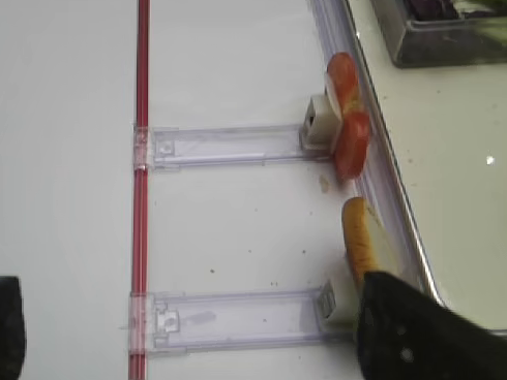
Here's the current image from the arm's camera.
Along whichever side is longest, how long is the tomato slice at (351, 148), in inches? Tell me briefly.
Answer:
1.9 in or so.
